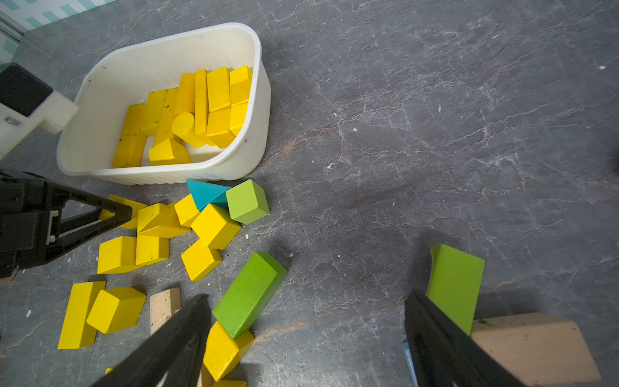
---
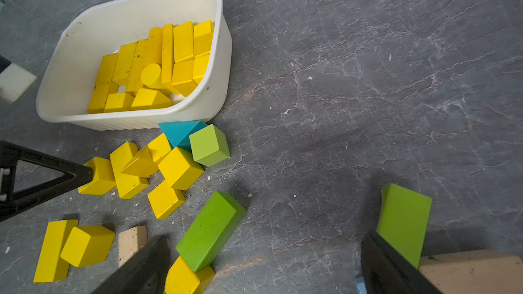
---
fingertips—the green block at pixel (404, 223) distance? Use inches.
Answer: 4.8 inches.
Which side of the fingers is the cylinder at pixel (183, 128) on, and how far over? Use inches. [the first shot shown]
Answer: 5.7 inches to the left.
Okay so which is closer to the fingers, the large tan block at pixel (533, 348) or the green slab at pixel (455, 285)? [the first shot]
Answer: The green slab.
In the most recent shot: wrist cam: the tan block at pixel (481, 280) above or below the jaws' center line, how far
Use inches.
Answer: 2.1 inches down.
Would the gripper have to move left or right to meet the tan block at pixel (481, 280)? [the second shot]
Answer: Right.
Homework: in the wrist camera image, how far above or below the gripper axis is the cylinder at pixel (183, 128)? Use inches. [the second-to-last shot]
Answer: 1.2 inches up.
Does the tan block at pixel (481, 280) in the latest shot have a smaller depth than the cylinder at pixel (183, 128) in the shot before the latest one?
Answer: Yes.
